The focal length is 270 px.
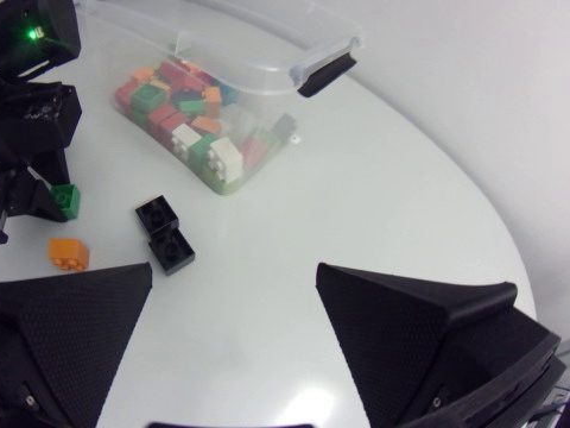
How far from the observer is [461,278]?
0.34m

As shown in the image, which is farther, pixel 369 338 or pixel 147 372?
pixel 147 372

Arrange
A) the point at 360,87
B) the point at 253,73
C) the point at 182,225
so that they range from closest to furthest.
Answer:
the point at 253,73 → the point at 182,225 → the point at 360,87

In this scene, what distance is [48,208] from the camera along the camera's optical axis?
0.17m

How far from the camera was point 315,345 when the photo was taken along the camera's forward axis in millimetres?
242

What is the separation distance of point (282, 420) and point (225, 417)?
0.172 feet

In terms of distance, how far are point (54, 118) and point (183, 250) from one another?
15.6cm

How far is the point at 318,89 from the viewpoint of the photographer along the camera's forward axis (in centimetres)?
17.5

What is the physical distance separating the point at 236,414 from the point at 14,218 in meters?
0.32

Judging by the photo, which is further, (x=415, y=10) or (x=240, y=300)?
(x=415, y=10)

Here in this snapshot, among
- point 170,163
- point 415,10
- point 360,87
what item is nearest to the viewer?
point 170,163

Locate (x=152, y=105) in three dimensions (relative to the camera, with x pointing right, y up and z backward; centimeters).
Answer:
(-13.3, 11.2, -23.7)

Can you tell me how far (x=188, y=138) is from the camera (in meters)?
0.24

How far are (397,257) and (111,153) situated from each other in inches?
14.83

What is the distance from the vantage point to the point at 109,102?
301mm

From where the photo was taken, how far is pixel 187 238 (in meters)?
0.25

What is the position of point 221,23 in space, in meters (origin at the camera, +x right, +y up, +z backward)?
(-0.074, 0.255, -0.289)

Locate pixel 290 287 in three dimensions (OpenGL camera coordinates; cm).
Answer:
(0.7, -7.3, -26.3)

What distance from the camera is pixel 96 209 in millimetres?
234

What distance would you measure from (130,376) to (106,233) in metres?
0.14

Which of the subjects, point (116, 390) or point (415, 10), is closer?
point (116, 390)

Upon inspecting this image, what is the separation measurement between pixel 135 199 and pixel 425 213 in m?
0.40

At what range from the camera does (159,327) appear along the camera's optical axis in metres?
0.21
